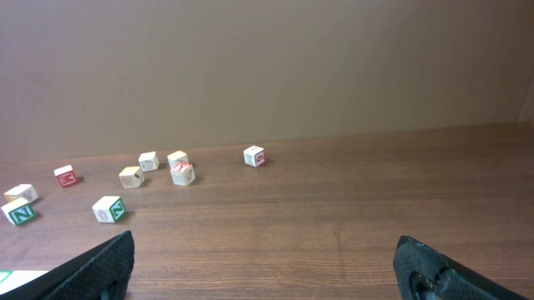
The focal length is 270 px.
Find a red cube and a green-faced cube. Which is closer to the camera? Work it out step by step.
Red cube: at (63, 173), depth ≈ 53.9 cm
Green-faced cube: at (108, 208), depth ≈ 40.7 cm
Comparison: 40.7 < 53.9
Closer to the camera: green-faced cube
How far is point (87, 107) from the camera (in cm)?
62.6
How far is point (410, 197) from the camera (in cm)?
40.0
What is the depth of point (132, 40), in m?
0.559
